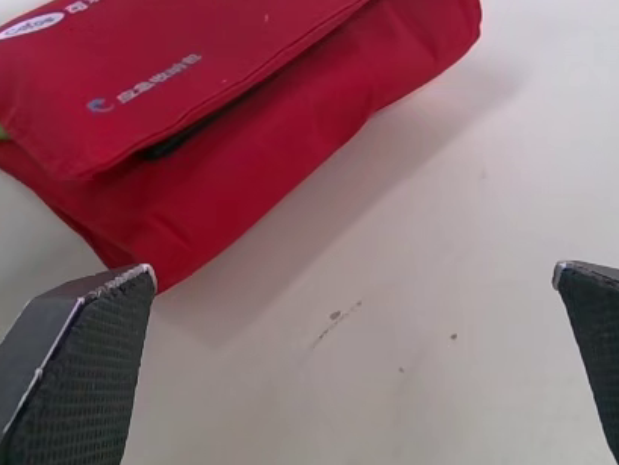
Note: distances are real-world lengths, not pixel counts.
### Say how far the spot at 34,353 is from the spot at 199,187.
Approx. 4.8 inches.

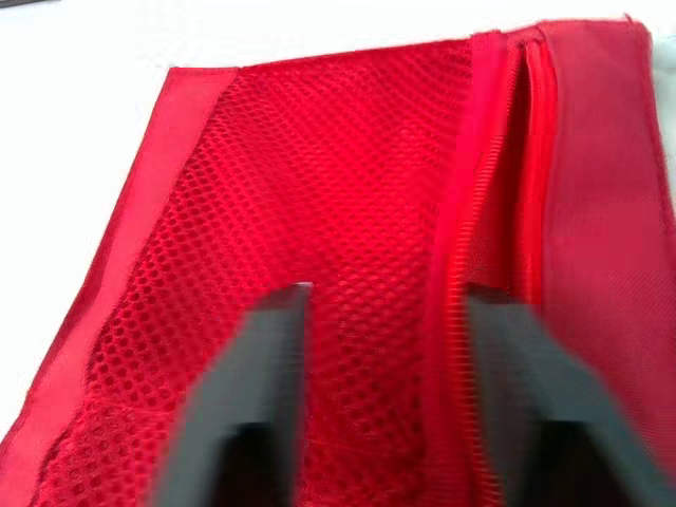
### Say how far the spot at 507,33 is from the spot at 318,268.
Approx. 3.5 inches.

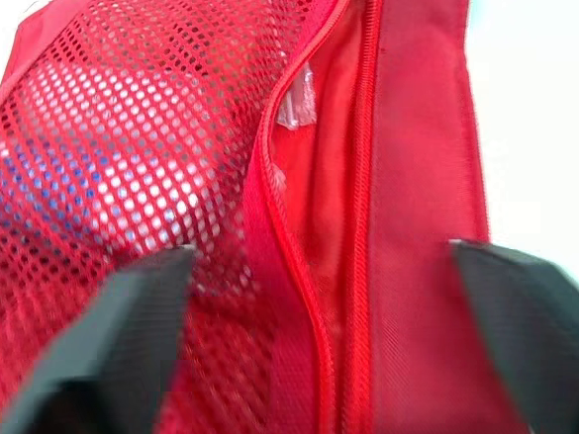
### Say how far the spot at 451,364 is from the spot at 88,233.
Approx. 3.9 inches.

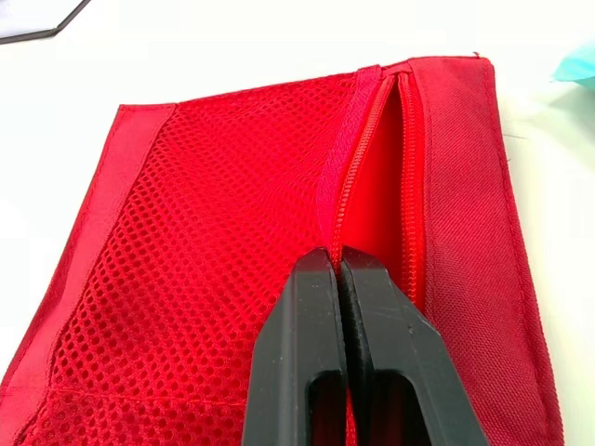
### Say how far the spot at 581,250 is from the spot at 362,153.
Approx. 2.9 inches.

